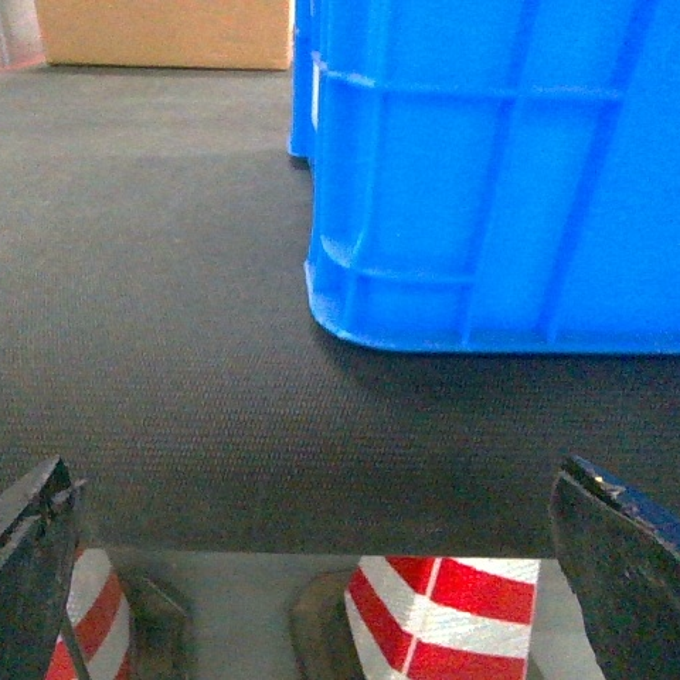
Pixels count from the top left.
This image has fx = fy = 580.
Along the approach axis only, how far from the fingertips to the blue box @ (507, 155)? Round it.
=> 0.10 m
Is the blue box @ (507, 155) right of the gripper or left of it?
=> right
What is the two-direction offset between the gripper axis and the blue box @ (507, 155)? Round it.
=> right: 0.06 m / up: 0.04 m
